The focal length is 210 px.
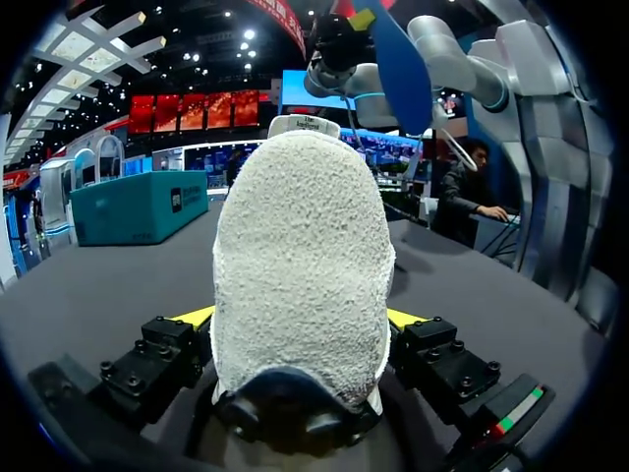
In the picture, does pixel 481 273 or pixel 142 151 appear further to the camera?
pixel 142 151

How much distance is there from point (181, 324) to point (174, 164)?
593.8 centimetres

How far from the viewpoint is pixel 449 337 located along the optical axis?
6.0cm

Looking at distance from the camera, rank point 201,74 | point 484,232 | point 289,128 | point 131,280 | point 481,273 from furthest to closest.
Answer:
1. point 201,74
2. point 484,232
3. point 481,273
4. point 131,280
5. point 289,128

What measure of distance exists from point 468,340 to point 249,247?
0.600ft

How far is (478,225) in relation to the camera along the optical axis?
2.941ft

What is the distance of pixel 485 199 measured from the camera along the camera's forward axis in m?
1.034

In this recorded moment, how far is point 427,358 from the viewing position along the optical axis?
5.3cm

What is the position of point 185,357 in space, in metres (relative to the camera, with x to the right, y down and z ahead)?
(-0.044, 0.044, 0.056)

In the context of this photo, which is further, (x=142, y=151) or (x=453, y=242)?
(x=142, y=151)

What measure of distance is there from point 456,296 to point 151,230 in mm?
488

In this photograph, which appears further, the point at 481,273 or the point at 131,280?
the point at 481,273

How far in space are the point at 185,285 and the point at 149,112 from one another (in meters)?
6.561

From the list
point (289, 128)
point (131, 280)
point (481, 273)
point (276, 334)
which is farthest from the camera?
point (481, 273)

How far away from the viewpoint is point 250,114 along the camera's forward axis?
186.58 inches

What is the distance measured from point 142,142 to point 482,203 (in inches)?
269.97

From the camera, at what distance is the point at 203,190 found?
607 mm

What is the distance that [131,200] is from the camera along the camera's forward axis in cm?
28.7

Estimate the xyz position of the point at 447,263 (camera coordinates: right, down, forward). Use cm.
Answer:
(21.7, 4.3, 26.9)

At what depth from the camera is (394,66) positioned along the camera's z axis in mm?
183

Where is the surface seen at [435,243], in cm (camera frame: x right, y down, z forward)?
(25.4, 1.6, 35.8)

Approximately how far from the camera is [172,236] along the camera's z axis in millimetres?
377

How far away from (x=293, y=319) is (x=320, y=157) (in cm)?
4.4
